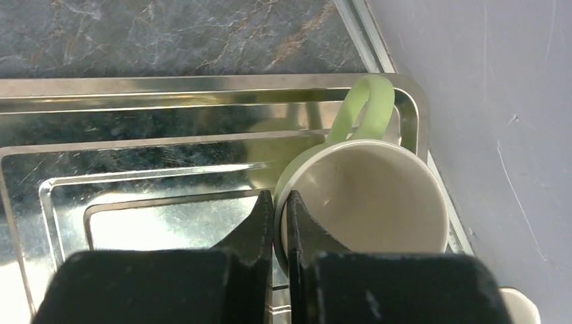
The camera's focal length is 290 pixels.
Q1. What depth would a depth sensor at the camera report for the surface at column 92, row 98?
Options: 5.4 centimeters | 2.9 centimeters | 18.3 centimeters | 9.9 centimeters
A1. 18.3 centimeters

Q2. Estimate the depth separation of the surface at column 135, row 30 relative to the surface at column 521, row 52.
Options: 2.5 centimeters | 4.1 centimeters
A2. 2.5 centimeters

Q3. What's the z-distance of the surface at column 98, row 172 from the camera?
Options: 19.8 centimeters | 29.3 centimeters
A3. 19.8 centimeters

Q4. How far away does the surface at column 144, row 141 sit from the point where this was shot?
Options: 20.1 centimeters | 9.5 centimeters | 42.3 centimeters | 89.3 centimeters
A4. 20.1 centimeters

Q5. What is the distance between the camera and the surface at column 305, row 99?
Options: 10.3 centimeters | 21.8 centimeters
A5. 21.8 centimeters

Q6. What's the z-distance of the surface at column 248, row 176 from the camera?
Options: 65.9 centimeters | 45.8 centimeters | 31.9 centimeters | 22.1 centimeters
A6. 22.1 centimeters

Q7. what's the real distance the surface at column 521, row 52 to the surface at column 248, row 176
Options: 12.3 centimeters | 18.6 centimeters | 28.2 centimeters
A7. 18.6 centimeters

Q8. How much distance lies between the surface at column 98, row 172 and the surface at column 144, row 141, point to point?
Options: 7.0 centimeters | 3.7 centimeters | 25.1 centimeters | 13.3 centimeters
A8. 3.7 centimeters

